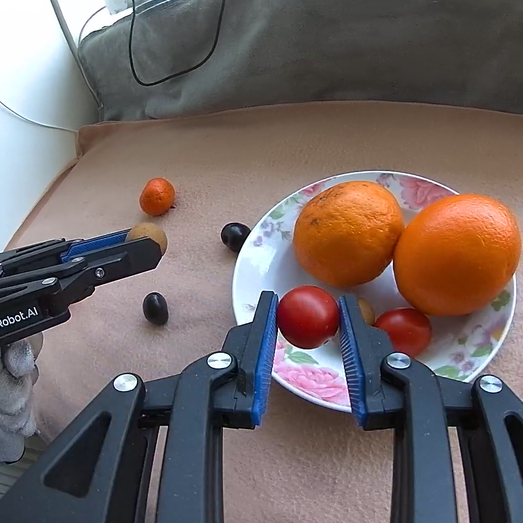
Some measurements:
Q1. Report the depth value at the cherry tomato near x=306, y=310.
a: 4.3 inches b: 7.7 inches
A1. a: 4.3 inches

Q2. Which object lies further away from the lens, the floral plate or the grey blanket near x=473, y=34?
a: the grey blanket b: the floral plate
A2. a: the grey blanket

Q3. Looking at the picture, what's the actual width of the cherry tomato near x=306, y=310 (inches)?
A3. 0.9 inches.

